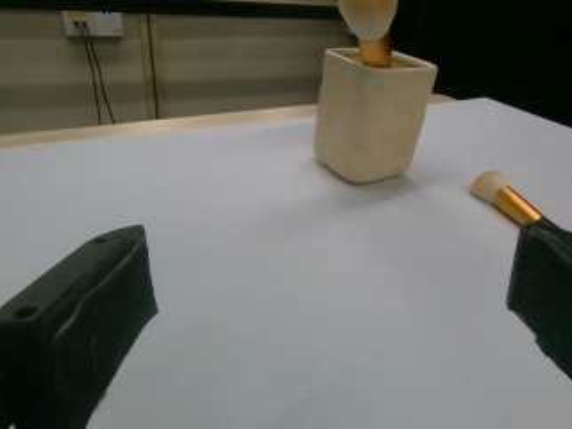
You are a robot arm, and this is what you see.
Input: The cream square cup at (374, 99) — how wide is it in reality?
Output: Side to side, the width of the cream square cup at (374, 99) is about 9.6 cm.
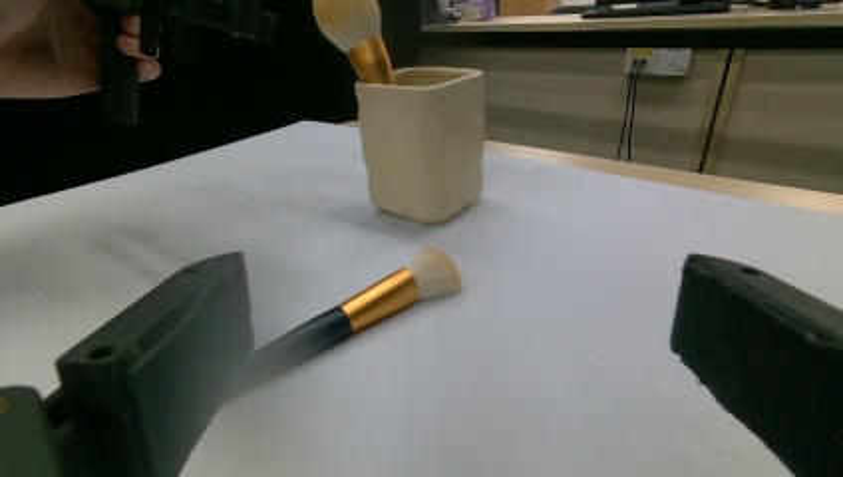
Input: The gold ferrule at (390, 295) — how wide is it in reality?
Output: Side to side, the width of the gold ferrule at (390, 295) is about 1.9 cm.
